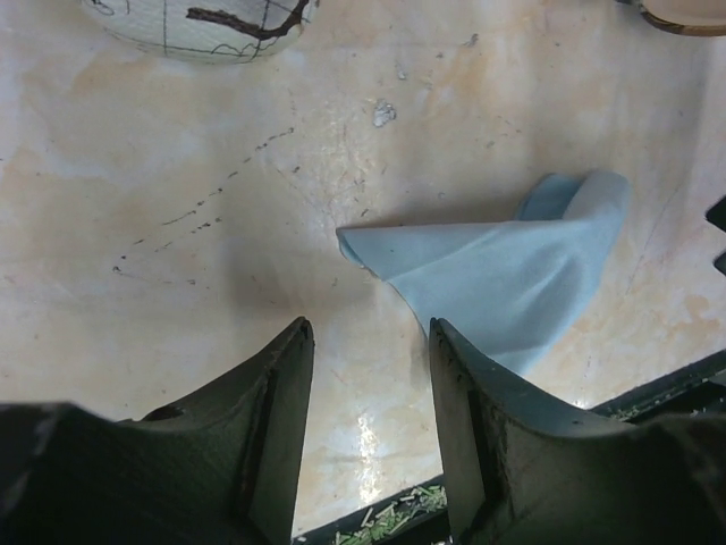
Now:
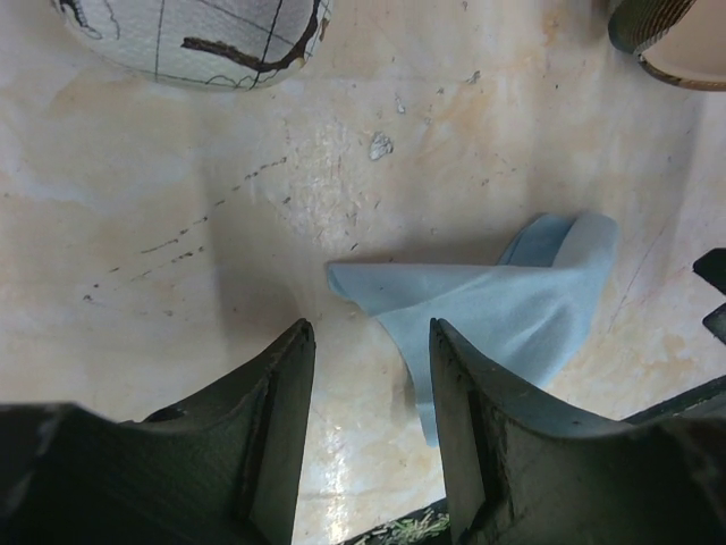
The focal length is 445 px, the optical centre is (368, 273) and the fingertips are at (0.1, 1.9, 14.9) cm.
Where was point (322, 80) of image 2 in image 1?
[323, 50]
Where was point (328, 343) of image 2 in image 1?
[344, 309]
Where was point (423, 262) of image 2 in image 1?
[432, 223]
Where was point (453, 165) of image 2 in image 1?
[456, 128]
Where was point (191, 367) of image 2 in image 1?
[215, 333]
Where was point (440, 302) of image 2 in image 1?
[451, 262]
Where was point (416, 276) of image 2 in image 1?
[426, 237]
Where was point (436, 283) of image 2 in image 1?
[445, 242]
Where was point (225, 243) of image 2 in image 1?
[240, 213]
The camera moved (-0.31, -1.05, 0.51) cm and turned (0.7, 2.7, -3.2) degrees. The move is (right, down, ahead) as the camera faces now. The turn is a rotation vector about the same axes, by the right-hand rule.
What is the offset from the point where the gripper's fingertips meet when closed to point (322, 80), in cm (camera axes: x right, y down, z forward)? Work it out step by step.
Same point in image 1: (323, 50)
Lens distortion: small
Without the rotation = (323, 50) rotated by (-0.7, -2.7, 3.2) degrees = (314, 53)
Disparity in y = 53 - 80 = -27 px
Pixels from centre = 53 - 273 = -220 px
Depth = (focal length * move down - pixels from centre * move ahead) / disparity = (445 * (-1.05) - (-220) * 0.51) / (-27) = (-467.25 - (-112.2)) / (-27) = -355.05 / (-27) = 13.2 cm
Right of the camera = (x - centre x) * depth / focal length = (322 - 368) * 13.2 / 445 = -1.4 cm
Down from the camera = (y - centre y) * depth / focal length = (80 - 273) * 13.2 / 445 = -5.7 cm
From the fingertips = (right, down, depth) - fingertips = (-1.4, -5.7, 13.2) - (0.1, 1.9, 14.9) = (-1.5, -7.6, -1.7) cm
Between the fingers? no
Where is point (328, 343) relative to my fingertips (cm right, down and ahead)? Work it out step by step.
Same point in image 1: (344, 309)
Lens distortion: small
Without the rotation = (344, 309) rotated by (-0.7, -2.7, 3.2) degrees = (321, 313)
Disparity in y = 313 - 343 = -30 px
Pixels from centre = 313 - 273 = 40 px
Depth = (focal length * move down - pixels from centre * move ahead) / disparity = (445 * (-1.05) - 40 * 0.51) / (-30) = (-467.25 - 20.4) / (-30) = -487.65 / (-30) = 16.3 cm
Right of the camera = (x - centre x) * depth / focal length = (328 - 368) * 16.3 / 445 = -1.5 cm
Down from the camera = (y - centre y) * depth / focal length = (343 - 273) * 16.3 / 445 = 2.6 cm
From the fingertips = (right, down, depth) - fingertips = (-1.5, 2.6, 16.3) - (0.1, 1.9, 14.9) = (-1.6, 0.7, 1.4) cm
Between the fingers? maybe
